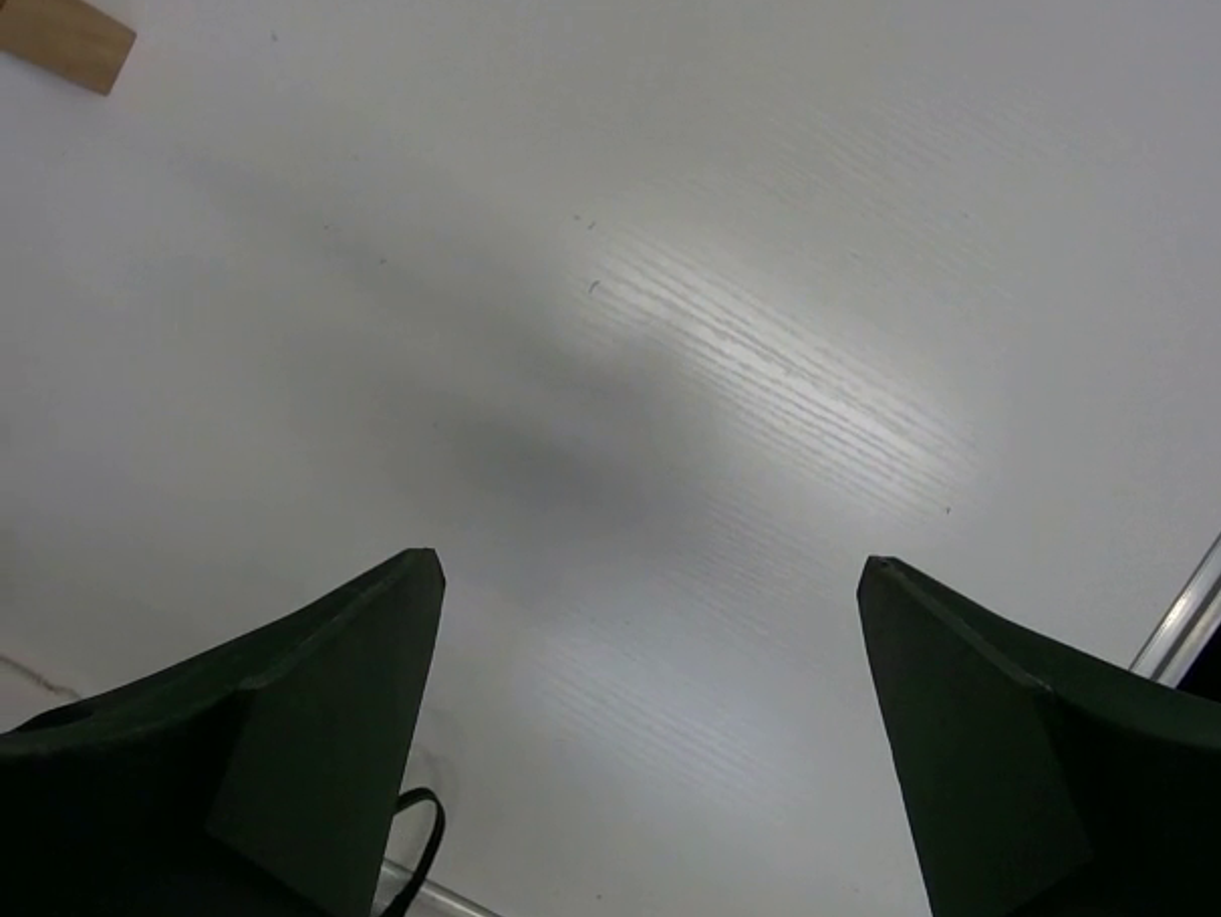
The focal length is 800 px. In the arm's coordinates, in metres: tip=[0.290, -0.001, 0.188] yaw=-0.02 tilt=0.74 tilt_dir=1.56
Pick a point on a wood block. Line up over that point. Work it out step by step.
Wood block: at (51, 29)
Going straight down, the gripper lands at: (650, 456)
Error right in the picture ≈ -0.221 m
Error up in the picture ≈ 0.165 m
Picture right, in the arm's axes = (cos(yaw), sin(yaw)) = (cos(-0.02), sin(-0.02)) = (1.000, -0.020)
Picture up, in the arm's axes = (-sin(yaw), cos(yaw)) = (0.020, 1.000)
Move = error right × picture right + error up × picture up = -0.221 × (1.000, -0.020) + 0.165 × (0.020, 1.000) = (-0.218, 0.169) m
Goal = tip + move = (0.290, -0.001) + (-0.218, 0.169) = (0.072, 0.168) m
Distance to move = √((-0.218)² + 0.169²) = 0.276 m
Already lined up (within 0.02 m)? 0.276 ≥ 0.02, so no
